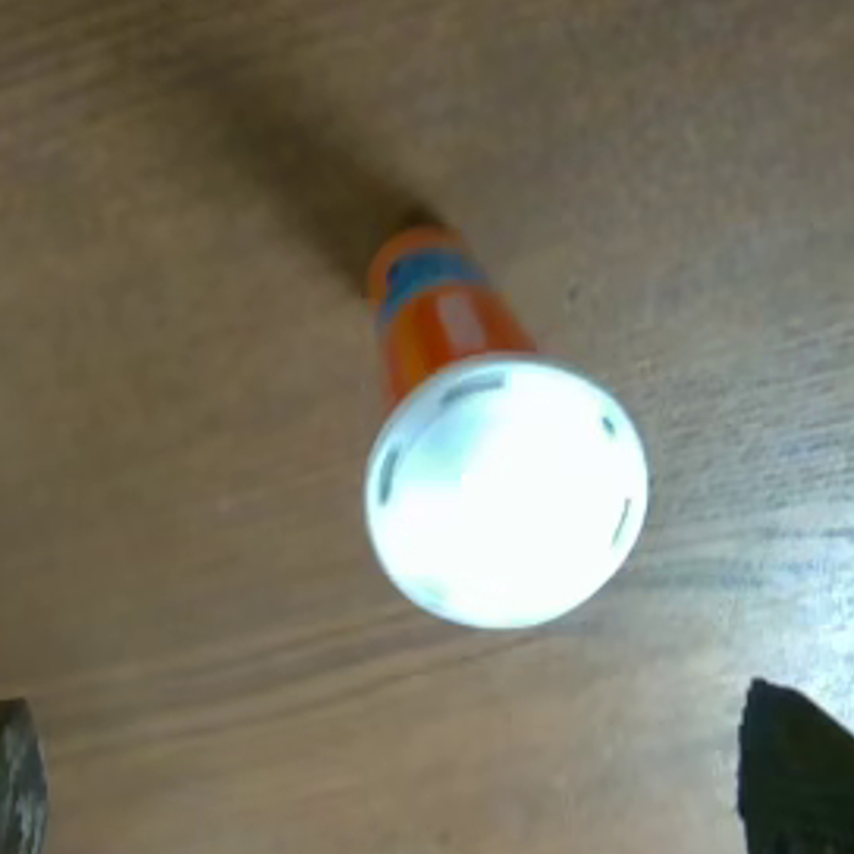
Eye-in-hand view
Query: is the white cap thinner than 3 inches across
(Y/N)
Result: Y.
